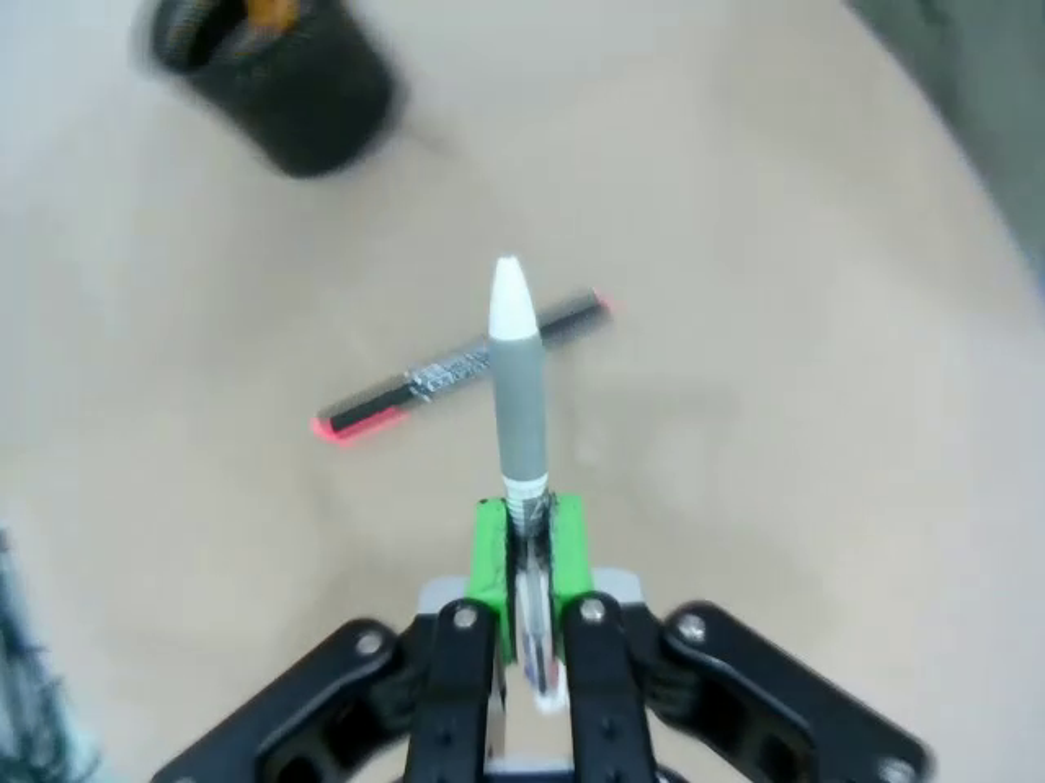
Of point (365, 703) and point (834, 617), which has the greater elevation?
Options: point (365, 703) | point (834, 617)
point (365, 703)

